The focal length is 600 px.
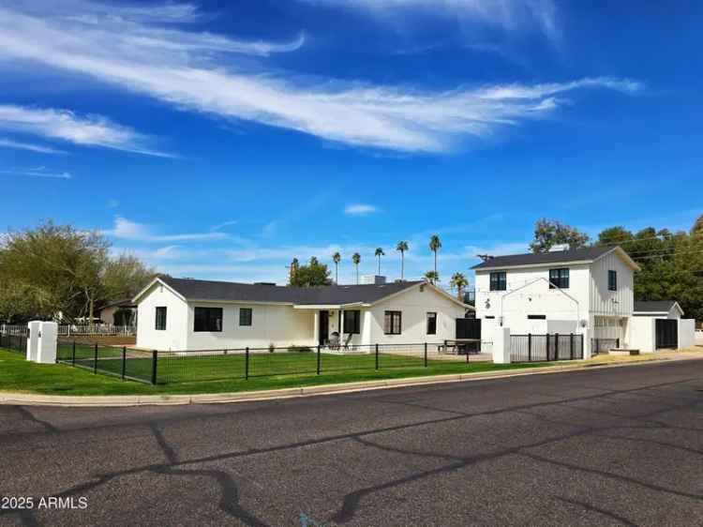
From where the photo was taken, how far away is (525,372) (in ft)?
72.4

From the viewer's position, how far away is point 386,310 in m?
33.6

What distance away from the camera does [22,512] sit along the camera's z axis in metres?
5.53

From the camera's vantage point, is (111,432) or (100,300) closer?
(111,432)

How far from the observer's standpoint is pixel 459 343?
33.3 meters

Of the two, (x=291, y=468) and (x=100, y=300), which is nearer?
(x=291, y=468)

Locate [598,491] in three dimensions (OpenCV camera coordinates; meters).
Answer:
(2.65, 2.45, 6.39)

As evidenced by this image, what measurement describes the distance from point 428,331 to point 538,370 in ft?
43.7

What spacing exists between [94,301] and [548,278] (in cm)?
3700

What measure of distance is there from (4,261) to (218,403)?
1667 inches

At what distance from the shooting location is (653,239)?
221 ft

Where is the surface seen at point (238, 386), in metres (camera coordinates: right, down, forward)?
(-2.85, 3.11, 15.04)

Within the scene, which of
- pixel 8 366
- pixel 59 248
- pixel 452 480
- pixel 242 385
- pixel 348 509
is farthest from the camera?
pixel 59 248

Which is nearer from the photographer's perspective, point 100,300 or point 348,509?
point 348,509

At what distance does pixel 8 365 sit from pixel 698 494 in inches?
802

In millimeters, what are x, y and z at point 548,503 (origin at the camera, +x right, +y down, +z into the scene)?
(1988, 2413, 5996)

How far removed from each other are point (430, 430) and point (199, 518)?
16.6 ft

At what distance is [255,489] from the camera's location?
20.7 ft

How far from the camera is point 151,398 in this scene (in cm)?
1310

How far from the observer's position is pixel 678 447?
342 inches

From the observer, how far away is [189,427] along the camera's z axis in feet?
32.4

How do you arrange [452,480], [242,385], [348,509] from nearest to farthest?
[348,509], [452,480], [242,385]

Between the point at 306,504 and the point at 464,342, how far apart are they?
27.9m
